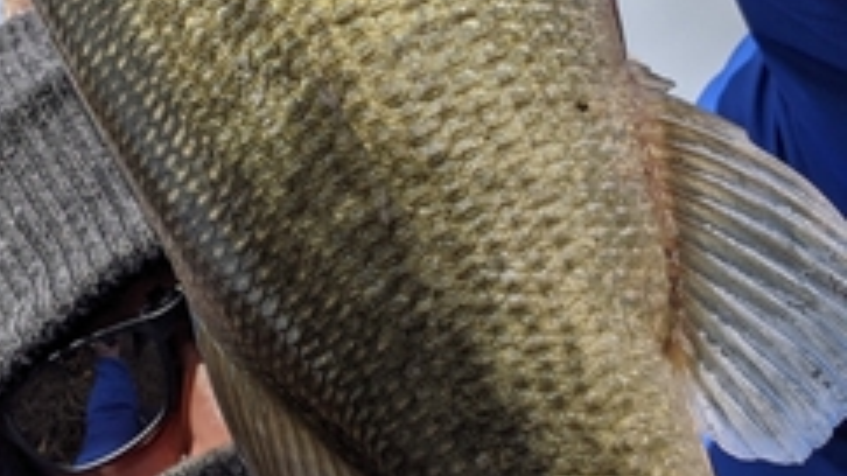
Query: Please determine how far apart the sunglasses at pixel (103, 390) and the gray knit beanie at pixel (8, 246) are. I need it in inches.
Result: 2.3 inches
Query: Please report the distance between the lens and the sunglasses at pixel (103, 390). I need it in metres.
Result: 0.812 metres
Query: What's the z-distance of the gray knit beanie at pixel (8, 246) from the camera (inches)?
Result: 32.5 inches
